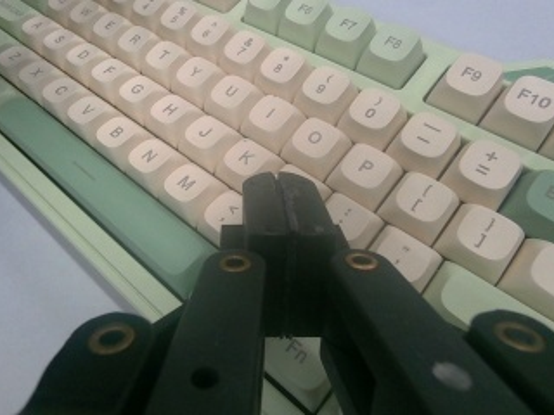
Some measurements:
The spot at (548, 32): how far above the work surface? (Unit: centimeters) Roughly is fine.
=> 0 centimeters.
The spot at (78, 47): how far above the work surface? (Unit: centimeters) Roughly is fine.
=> 3 centimeters.
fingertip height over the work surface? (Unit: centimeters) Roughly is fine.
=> 3 centimeters.
